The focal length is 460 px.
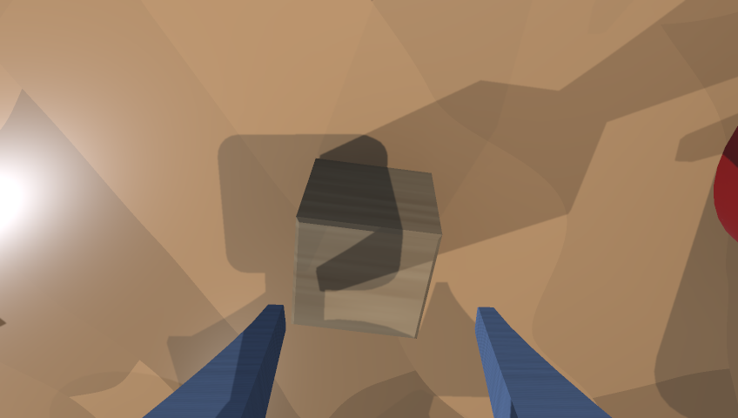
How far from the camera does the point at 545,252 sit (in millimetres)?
157

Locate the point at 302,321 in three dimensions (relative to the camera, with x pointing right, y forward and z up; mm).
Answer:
(-19, 128, -32)

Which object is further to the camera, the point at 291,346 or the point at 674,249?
the point at 291,346

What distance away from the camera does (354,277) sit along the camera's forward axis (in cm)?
11.9

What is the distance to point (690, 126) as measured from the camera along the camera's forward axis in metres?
0.13

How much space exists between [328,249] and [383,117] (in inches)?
1.74

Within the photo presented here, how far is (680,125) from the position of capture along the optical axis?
13.2cm

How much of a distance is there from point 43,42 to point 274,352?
0.352 feet

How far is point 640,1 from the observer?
0.380ft

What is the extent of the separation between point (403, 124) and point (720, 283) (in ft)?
0.41

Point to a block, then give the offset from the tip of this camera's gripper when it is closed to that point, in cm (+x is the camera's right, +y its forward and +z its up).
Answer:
(365, 248), offset (-0.4, -0.2, 1.7)

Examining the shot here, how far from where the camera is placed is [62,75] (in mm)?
132

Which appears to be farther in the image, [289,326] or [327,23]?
[289,326]

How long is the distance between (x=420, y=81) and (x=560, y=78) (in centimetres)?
3.9

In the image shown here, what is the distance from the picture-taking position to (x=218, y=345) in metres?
0.19

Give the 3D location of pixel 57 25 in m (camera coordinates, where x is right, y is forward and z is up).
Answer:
(-0.085, 0.125, 0.050)

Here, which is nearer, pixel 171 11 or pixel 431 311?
pixel 171 11

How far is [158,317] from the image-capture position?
17.9cm
